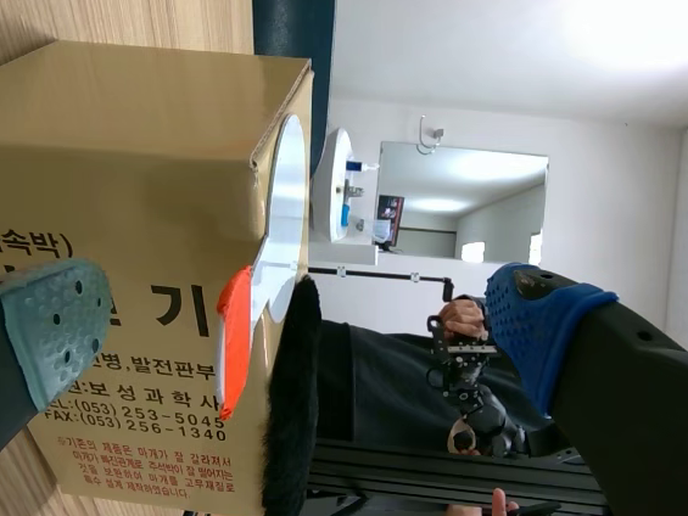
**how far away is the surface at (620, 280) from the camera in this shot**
roughly 2.60 m

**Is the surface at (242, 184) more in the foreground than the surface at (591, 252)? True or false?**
true

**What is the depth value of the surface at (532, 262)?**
roughly 2.69 m

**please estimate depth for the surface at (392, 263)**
roughly 2.78 m

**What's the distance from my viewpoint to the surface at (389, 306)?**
roughly 2.58 m

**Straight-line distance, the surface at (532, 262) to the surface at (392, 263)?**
roughly 0.79 m

